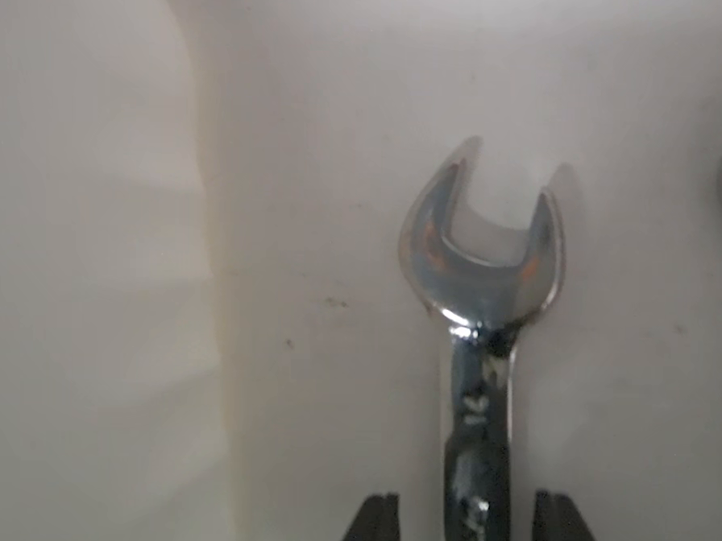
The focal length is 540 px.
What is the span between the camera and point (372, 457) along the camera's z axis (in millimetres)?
107

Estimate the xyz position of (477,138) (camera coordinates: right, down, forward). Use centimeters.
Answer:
(2.1, -2.2, 9.4)

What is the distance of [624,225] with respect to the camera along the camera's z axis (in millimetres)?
88

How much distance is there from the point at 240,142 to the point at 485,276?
0.175ft

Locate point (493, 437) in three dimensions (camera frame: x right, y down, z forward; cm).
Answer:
(2.4, 2.7, 9.5)

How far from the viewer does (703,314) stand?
85 millimetres

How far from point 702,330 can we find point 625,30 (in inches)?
1.97

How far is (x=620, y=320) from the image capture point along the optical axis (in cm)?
9.0

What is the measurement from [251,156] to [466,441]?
0.209 ft

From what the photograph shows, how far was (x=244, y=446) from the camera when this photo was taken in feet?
0.380

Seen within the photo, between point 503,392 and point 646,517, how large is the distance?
0.106 ft

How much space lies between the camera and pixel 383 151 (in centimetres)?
10.0

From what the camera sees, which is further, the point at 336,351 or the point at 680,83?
the point at 336,351

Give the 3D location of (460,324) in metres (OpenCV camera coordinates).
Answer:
(0.018, 0.009, 0.095)

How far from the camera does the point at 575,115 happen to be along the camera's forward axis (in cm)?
8.8

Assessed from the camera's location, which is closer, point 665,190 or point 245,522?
point 665,190

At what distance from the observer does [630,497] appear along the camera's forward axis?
0.302ft

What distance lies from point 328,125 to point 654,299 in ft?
0.217

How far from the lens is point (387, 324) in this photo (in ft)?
0.341
